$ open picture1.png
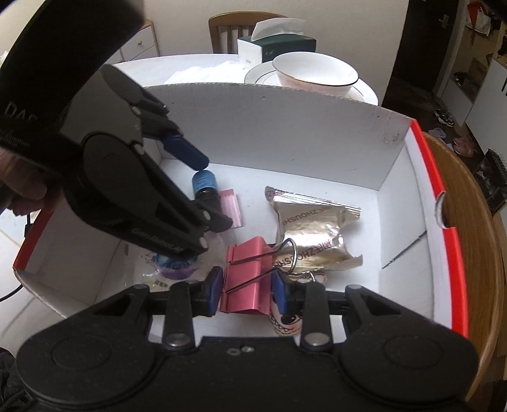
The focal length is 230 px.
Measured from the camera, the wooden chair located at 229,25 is 871 millimetres away.
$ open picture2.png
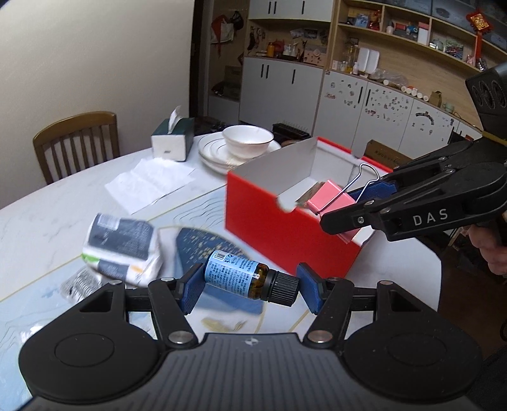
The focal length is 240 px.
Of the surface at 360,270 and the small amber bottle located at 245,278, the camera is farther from the surface at 360,270.
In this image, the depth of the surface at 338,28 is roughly 1513 millimetres.
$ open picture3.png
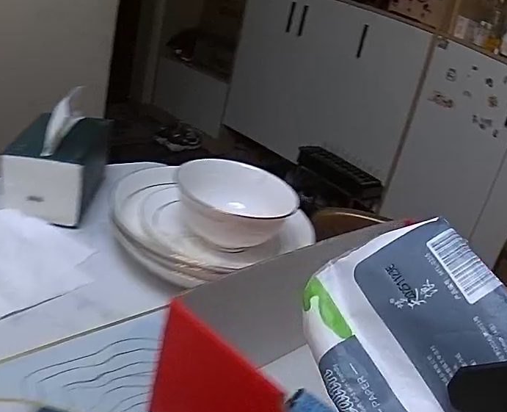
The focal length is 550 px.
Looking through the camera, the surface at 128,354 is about 406 millimetres away.
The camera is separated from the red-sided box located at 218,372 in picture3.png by 282 millimetres.
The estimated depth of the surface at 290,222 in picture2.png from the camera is 293 millimetres.
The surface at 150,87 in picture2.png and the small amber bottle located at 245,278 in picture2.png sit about 1306 millimetres from each other.
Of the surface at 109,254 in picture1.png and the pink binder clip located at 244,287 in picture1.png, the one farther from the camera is the surface at 109,254 in picture1.png.
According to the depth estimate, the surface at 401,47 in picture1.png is 1639 millimetres from the camera.
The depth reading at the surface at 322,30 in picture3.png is 2345 millimetres.
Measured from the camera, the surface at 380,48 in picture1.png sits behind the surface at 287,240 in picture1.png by 602 millimetres.
